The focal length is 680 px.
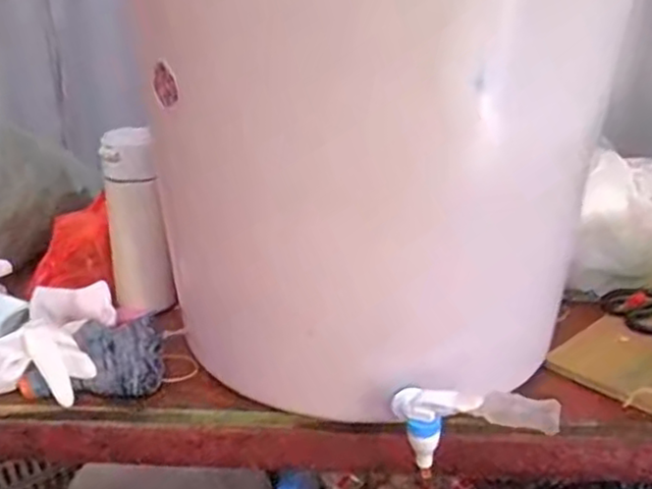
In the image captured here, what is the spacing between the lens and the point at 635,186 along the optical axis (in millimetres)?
782

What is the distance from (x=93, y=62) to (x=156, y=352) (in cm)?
68.7

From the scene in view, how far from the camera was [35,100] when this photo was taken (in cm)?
119.2

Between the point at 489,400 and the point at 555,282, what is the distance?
366mm

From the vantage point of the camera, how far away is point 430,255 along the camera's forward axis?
85.9 centimetres

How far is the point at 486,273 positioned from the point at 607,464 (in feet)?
0.987

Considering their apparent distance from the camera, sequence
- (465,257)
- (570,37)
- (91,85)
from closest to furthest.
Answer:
(570,37), (465,257), (91,85)

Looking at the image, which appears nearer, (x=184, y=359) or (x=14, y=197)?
(x=184, y=359)

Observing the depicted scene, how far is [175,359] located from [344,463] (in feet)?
0.619

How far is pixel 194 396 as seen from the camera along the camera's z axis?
0.614 m

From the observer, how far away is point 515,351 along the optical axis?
0.885 metres

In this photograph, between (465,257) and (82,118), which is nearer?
(465,257)

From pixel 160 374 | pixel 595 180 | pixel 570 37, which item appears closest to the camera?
pixel 570 37

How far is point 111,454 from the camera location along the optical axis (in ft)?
1.915

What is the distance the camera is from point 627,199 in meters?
0.756

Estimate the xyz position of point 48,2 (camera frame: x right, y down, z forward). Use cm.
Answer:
(-45.3, -39.5, 110.8)

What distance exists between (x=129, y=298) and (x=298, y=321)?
30.2 centimetres

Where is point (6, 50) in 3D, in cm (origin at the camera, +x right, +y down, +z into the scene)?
(-54.7, -33.2, 116.1)

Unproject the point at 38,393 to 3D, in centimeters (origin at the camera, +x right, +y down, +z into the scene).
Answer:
(-24.9, 12.9, 58.9)

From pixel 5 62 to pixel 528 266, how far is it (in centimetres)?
94.1

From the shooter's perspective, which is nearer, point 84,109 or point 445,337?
point 445,337

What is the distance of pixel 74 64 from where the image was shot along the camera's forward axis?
1150 mm

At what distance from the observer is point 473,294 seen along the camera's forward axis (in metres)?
0.859
